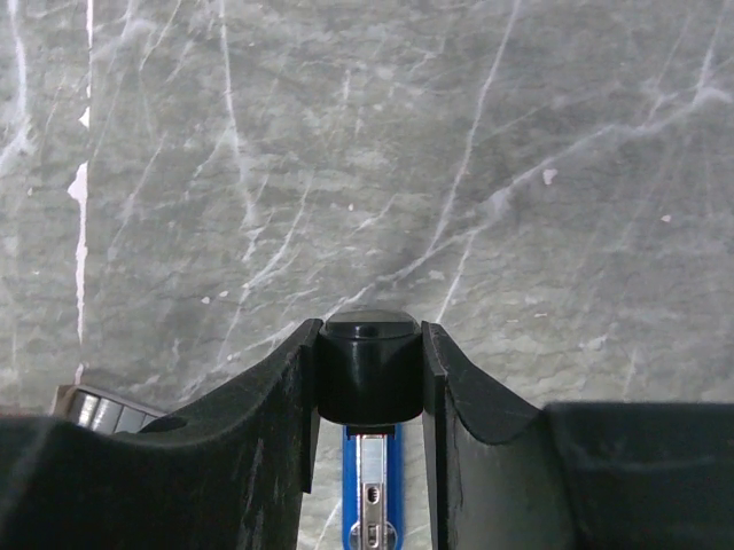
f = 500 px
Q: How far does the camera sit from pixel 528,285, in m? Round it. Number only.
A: 0.29
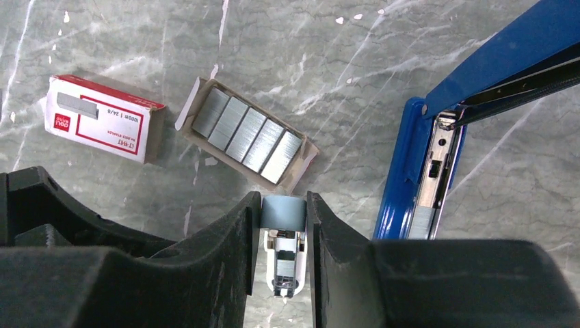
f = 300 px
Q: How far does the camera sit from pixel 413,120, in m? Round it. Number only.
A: 0.18
